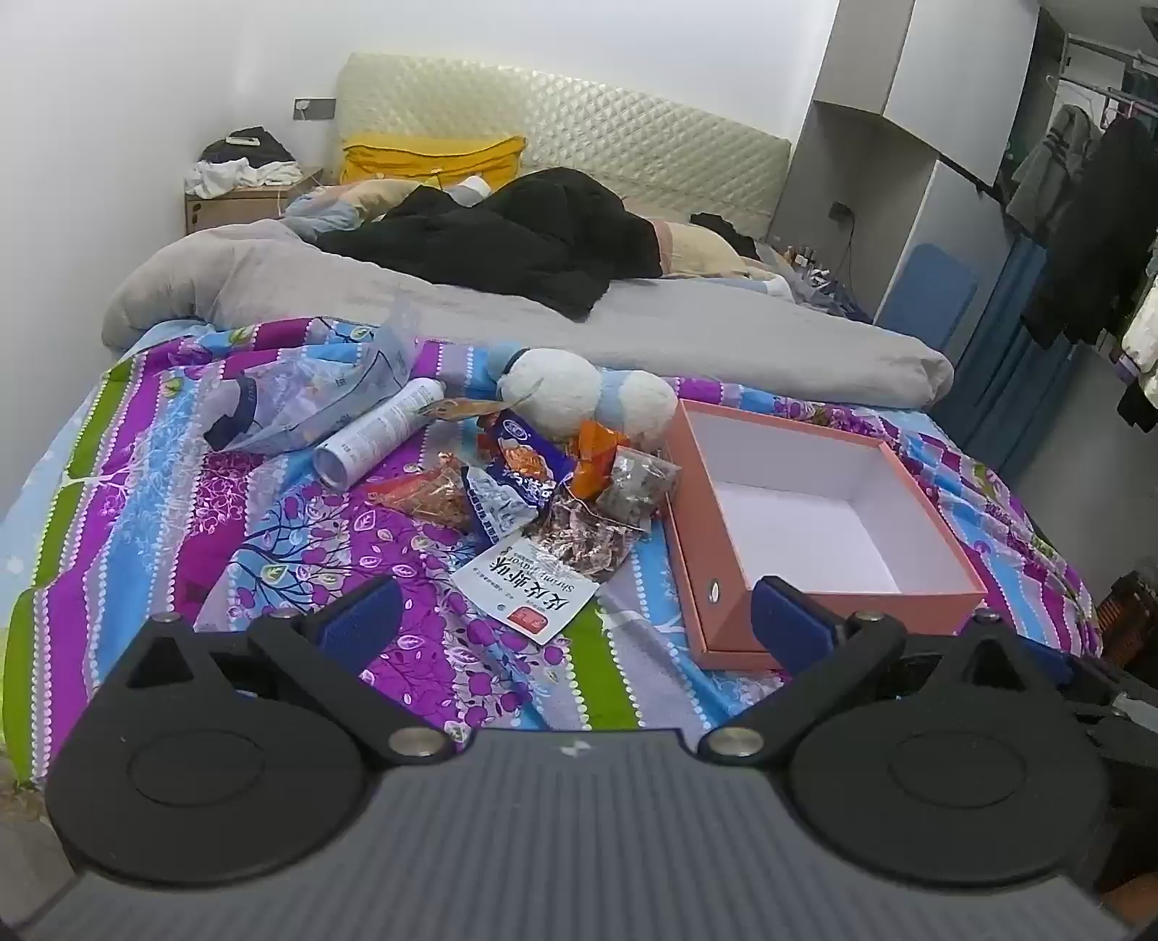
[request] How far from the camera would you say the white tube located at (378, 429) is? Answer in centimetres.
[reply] Approx. 60.7 cm
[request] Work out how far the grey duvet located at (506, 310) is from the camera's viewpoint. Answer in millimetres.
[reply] Approx. 913 mm
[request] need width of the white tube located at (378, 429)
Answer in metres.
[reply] Approx. 0.056 m
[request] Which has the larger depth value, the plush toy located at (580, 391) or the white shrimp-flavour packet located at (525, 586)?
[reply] The plush toy
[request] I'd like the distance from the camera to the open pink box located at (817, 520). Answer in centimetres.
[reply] Approx. 72.7 cm
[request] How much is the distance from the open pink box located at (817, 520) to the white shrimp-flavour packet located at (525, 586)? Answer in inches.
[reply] Approx. 17.5 in
